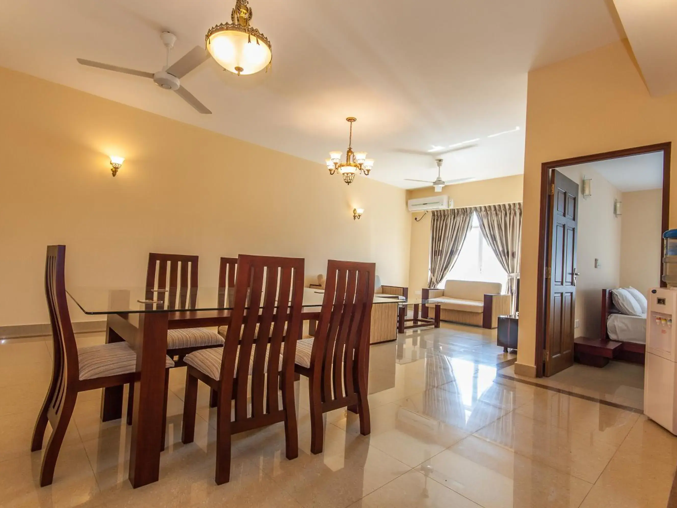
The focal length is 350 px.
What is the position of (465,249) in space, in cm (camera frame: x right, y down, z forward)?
(288, -10, 816)

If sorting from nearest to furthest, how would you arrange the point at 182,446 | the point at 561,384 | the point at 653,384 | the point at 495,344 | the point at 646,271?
the point at 182,446 → the point at 653,384 → the point at 561,384 → the point at 495,344 → the point at 646,271

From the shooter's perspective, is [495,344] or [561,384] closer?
[561,384]

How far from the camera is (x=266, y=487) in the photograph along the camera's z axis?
1.58m

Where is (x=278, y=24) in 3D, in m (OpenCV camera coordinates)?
(-0.50, -1.90, 2.92)

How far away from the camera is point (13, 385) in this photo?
254cm

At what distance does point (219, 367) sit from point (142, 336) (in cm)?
38

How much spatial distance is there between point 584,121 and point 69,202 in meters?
5.55

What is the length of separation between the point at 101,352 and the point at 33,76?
3.98 metres

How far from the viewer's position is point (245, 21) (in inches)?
83.1

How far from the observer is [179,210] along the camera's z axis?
498cm

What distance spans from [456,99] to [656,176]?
11.5 ft

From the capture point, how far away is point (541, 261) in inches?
137

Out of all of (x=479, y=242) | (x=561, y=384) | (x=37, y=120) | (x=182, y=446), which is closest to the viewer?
(x=182, y=446)

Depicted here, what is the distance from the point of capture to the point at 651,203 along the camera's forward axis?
5994 millimetres

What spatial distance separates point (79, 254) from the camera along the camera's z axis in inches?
165

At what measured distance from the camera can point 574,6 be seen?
2668 millimetres

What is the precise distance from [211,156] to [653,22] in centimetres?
495

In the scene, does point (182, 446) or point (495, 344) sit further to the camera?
point (495, 344)

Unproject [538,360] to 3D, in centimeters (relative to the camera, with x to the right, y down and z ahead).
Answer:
(191, 102, 345)

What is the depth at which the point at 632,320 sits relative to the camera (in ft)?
13.8

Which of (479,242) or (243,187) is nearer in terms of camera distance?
(243,187)

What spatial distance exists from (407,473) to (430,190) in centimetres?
744
